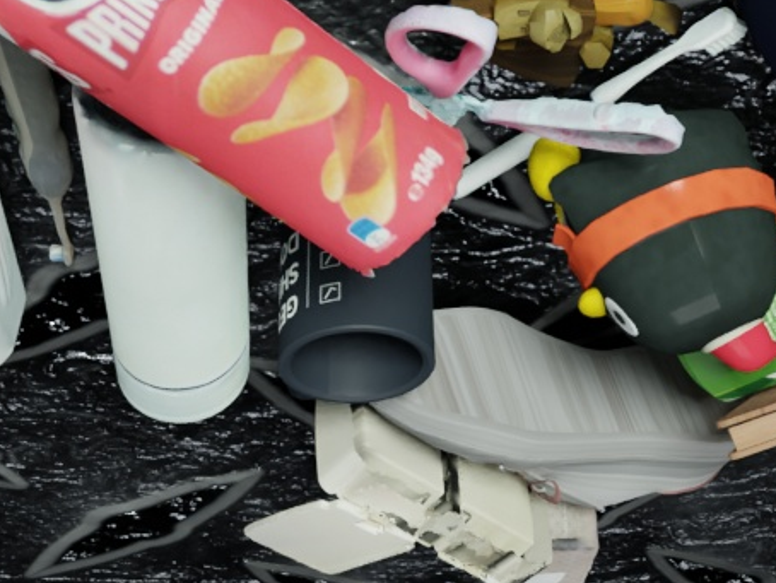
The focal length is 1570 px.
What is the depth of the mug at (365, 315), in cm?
74.4
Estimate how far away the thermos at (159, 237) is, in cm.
69.7
